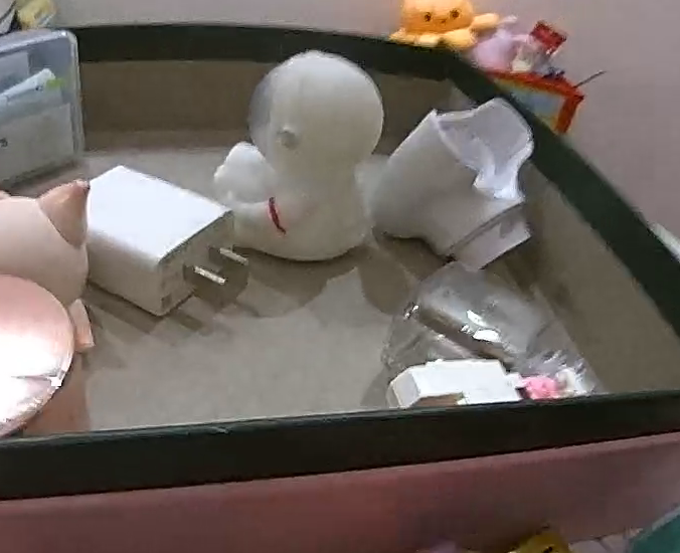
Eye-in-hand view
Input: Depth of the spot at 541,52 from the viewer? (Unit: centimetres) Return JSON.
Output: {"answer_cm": 125.2}
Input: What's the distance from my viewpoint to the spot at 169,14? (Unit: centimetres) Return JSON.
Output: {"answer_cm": 119.1}
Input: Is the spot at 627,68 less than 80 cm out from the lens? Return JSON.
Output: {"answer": false}
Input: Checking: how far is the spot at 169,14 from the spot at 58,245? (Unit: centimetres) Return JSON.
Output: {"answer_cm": 120.6}
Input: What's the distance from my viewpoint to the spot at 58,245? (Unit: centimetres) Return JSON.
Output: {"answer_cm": 15.4}
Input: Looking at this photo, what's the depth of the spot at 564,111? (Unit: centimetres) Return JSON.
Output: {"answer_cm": 117.6}
